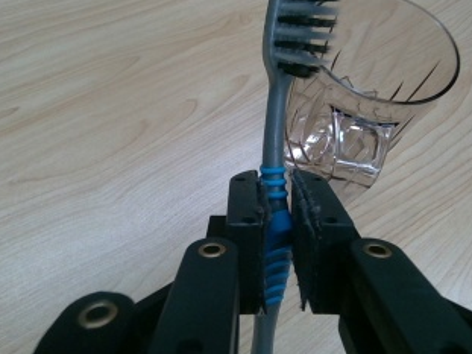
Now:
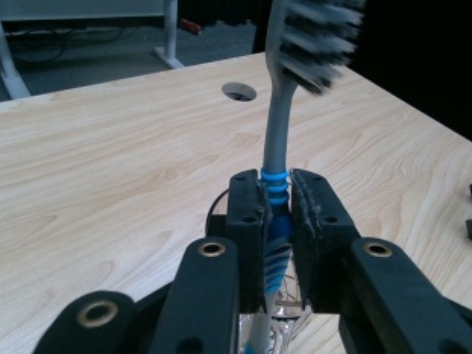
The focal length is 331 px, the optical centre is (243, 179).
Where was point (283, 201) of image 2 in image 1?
on the gripper
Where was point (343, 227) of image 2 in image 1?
on the gripper
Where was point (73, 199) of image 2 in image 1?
[153, 41]
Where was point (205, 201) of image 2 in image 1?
hidden
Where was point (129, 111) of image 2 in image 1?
out of view
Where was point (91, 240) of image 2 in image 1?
[175, 79]
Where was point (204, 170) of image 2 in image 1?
hidden
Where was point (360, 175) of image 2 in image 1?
[456, 24]
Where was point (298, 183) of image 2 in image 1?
on the gripper
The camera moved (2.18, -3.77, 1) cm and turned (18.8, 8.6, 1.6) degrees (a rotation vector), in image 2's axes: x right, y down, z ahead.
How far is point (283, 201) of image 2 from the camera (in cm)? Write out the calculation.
Same point in image 1: it moves with the camera, so can't triangulate
Depth by eye: about 9.9 cm
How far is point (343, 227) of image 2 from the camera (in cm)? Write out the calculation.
Same point in image 1: it moves with the camera, so can't triangulate
Depth by eye: about 7.6 cm
